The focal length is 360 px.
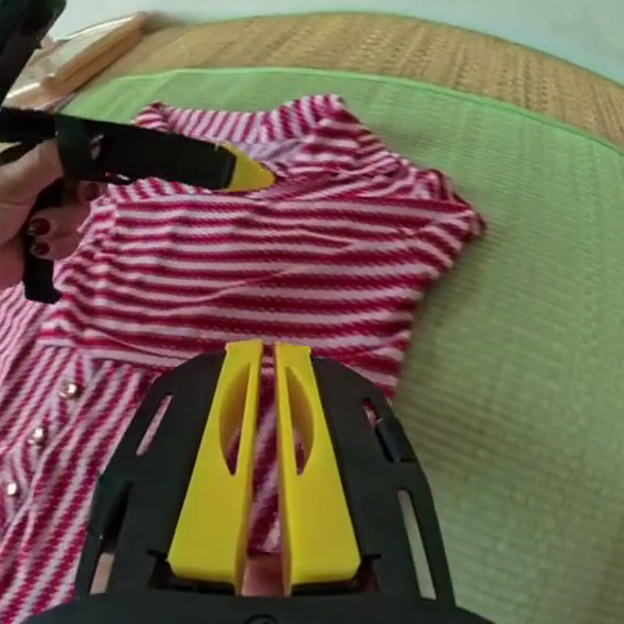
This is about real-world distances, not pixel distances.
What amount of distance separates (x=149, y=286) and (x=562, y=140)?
45.5cm

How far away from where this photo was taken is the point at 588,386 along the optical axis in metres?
0.207

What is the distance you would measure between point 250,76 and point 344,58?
0.136 meters

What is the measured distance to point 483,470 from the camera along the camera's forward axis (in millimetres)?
191

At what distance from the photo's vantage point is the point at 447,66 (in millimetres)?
431

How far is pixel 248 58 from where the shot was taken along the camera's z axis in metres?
0.499

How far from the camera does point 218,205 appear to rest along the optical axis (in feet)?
1.004

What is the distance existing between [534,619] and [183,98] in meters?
0.656

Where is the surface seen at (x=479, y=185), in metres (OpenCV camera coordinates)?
(0.154, -0.117, 0.308)

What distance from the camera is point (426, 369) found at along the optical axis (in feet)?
0.745

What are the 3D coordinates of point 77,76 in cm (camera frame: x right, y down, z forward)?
(-46.3, -51.1, 57.1)

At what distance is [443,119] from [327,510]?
41.7 cm

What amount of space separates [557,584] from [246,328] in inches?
10.34

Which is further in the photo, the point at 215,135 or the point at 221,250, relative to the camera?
the point at 215,135

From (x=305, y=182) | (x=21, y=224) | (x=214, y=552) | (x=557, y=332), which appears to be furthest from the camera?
(x=305, y=182)

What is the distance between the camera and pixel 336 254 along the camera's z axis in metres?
0.267

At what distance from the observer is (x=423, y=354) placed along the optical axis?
233 mm

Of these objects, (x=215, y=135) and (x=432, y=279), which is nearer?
(x=432, y=279)

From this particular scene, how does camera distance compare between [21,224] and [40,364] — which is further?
[40,364]

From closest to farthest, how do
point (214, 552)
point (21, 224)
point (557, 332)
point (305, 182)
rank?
point (214, 552) < point (21, 224) < point (557, 332) < point (305, 182)

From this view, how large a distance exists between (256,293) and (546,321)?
21.2 cm

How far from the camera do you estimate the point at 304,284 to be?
25.7cm

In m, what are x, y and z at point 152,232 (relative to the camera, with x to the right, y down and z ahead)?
(-0.140, -0.074, 0.300)
